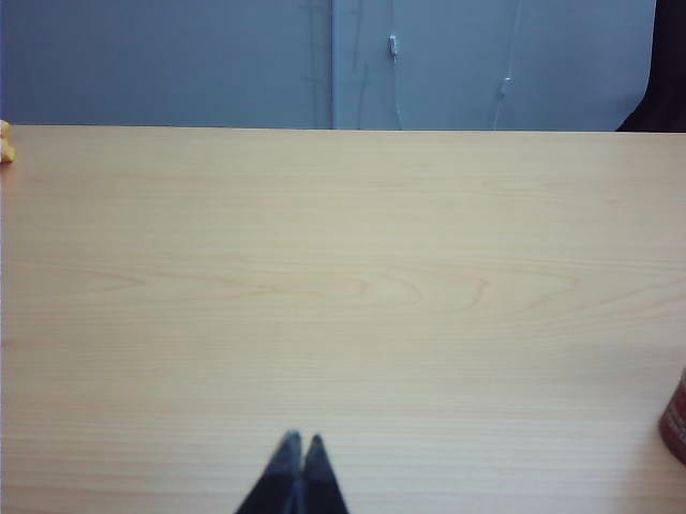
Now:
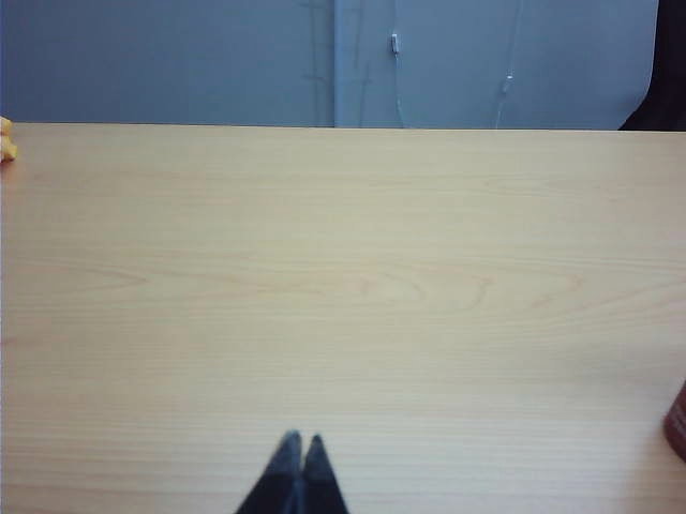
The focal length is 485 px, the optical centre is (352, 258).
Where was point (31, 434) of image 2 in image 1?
[30, 435]
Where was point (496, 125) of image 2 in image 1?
[495, 126]
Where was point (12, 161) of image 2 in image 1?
[10, 163]
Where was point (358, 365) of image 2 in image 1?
[356, 366]
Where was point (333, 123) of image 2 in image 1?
[332, 125]
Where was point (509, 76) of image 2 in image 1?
[507, 78]
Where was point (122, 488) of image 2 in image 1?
[121, 489]
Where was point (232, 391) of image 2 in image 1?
[230, 392]
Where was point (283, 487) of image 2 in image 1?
on the gripper
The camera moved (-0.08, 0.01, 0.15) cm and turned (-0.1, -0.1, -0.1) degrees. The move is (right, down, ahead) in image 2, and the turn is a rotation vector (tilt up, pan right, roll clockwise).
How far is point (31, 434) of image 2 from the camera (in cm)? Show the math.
Match in image 1: (30, 435)
Lens distortion: small
With the camera's turn undone = (30, 435) rotated by (0.1, 0.1, 0.1) degrees = (31, 433)
Disparity in y = 433 − 434 = -1 px, too small to triangulate
Estimated depth ≈ 26.6 cm
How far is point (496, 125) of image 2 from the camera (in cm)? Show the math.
Match in image 1: (495, 126)
Lens distortion: small
With the camera's turn undone = (495, 126) rotated by (0.1, 0.1, 0.1) degrees = (496, 125)
Disparity in x = 496 − 496 = 0 px, too small to triangulate
Estimated depth ≈ 201.1 cm
